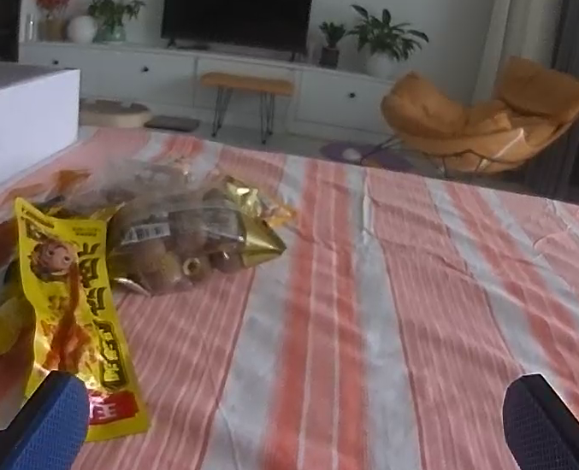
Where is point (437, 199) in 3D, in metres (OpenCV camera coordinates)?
(0.161, -0.039, 0.552)

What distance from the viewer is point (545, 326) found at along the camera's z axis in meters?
0.333

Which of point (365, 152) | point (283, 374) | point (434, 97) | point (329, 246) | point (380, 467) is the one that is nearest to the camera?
point (380, 467)

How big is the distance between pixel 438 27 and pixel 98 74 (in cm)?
185.8

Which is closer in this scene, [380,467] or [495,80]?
[380,467]

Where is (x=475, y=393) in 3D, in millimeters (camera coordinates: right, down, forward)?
(100, 85, 260)

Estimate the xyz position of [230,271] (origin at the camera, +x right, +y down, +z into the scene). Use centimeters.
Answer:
(-3.8, 2.4, 33.9)

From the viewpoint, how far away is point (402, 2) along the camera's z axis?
2.538 m

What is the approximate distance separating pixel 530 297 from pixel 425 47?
252.8cm

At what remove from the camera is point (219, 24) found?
8.733 ft

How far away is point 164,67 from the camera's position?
8.540ft

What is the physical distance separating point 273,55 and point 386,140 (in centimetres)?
76.3

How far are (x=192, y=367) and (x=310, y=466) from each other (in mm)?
79

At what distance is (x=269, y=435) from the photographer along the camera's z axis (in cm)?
21.5

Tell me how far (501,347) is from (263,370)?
6.01 inches

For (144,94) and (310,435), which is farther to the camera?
(144,94)

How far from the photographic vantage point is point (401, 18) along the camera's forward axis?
8.426 feet

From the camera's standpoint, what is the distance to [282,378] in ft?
0.826

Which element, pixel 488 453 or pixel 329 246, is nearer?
pixel 488 453

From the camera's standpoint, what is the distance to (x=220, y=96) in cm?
257.7

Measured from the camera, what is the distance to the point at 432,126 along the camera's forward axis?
1815 mm

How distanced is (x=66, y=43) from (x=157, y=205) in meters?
2.804

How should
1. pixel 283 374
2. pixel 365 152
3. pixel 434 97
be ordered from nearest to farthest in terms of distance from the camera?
pixel 283 374
pixel 434 97
pixel 365 152
